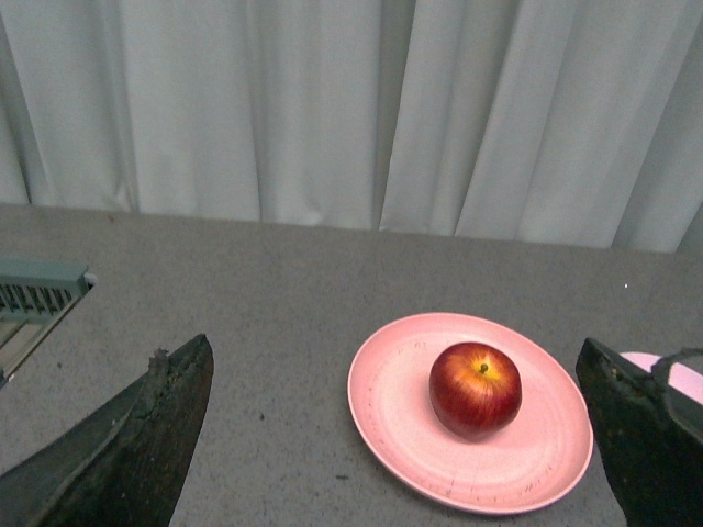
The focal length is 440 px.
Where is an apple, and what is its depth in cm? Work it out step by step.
Location: (475, 379)
Endpoints: (453, 345), (496, 431)
Span in pixels = √((496 − 453)² + (431 − 345)²) = 96 px
True span ≈ 7.9 cm
Depth = focal length × true span ÷ span in pixels = 440 × 7.9 ÷ 96 = 36.2 cm
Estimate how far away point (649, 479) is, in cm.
7.7
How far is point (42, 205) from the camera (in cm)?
74.9
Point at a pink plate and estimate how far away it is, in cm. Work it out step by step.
Location: (519, 471)
Endpoints: (356, 356), (584, 470)
Span in pixels = √((584 − 356)² + (470 − 356)²) = 255 px
True span ≈ 22.1 cm
Depth = focal length × true span ÷ span in pixels = 440 × 22.1 ÷ 255 = 38.1 cm
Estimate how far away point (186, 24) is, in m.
0.574
